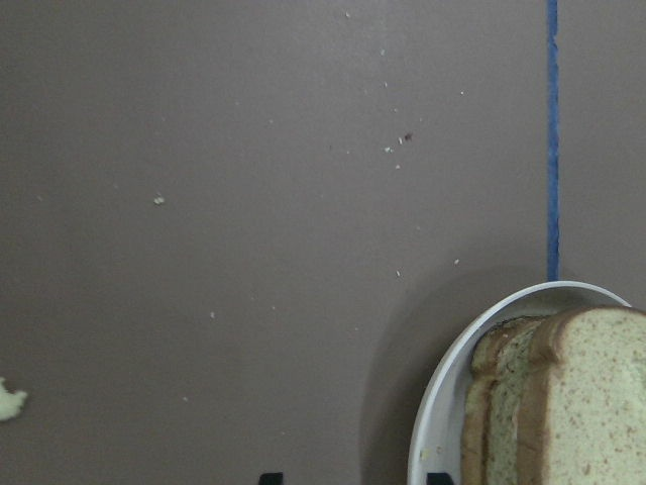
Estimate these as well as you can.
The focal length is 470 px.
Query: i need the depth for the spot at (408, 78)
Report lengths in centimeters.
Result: The camera is 27.6 cm from the spot at (408, 78).
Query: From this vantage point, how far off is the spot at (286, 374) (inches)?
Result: Looks like 9.2 in.
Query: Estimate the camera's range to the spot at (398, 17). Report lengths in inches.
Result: Roughly 10.9 in from the viewpoint.
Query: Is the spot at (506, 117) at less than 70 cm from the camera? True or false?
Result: true
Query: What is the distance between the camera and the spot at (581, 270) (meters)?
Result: It's 0.313 m away.
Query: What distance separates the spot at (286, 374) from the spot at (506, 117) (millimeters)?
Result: I get 210 mm.
